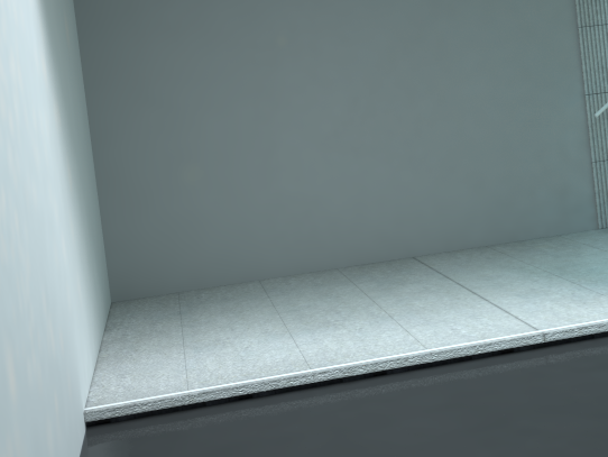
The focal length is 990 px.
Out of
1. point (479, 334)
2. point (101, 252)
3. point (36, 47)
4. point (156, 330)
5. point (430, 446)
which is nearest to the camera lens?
point (430, 446)

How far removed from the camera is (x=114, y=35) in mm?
5365

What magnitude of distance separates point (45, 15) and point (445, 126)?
8.59 feet

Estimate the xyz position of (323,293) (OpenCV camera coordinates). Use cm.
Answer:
(10, 32, 504)

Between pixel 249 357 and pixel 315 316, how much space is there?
64 centimetres

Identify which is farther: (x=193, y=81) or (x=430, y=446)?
(x=193, y=81)

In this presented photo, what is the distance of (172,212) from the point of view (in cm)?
552

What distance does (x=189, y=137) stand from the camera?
548cm

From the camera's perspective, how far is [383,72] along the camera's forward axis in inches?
220

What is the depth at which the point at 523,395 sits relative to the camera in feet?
10.8

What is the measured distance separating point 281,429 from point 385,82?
2794 mm

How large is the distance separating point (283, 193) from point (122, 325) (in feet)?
3.96

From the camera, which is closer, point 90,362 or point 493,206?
point 90,362

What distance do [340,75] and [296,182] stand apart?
0.65 metres

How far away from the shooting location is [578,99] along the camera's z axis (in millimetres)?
5781

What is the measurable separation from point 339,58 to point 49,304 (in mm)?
2963

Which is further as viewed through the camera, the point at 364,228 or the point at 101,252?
the point at 364,228

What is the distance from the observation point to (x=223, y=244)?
220 inches

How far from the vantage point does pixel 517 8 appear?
5662mm

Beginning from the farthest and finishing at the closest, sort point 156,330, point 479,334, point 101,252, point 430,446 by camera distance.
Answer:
point 101,252 > point 156,330 > point 479,334 > point 430,446

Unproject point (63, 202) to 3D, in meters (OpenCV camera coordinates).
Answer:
(-0.87, -0.10, 3.68)

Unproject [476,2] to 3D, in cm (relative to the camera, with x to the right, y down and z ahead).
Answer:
(100, -130, 562)

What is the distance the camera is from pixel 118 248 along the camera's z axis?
217 inches
